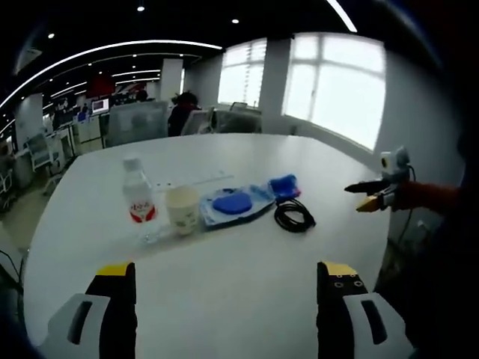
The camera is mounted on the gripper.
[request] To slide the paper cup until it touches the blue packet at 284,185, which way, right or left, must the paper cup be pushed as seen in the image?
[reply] Right
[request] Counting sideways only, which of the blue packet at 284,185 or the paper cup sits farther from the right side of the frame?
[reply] The paper cup
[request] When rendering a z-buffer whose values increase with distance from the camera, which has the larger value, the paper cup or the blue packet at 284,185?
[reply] The blue packet
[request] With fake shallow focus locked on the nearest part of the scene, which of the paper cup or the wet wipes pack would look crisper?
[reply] The paper cup
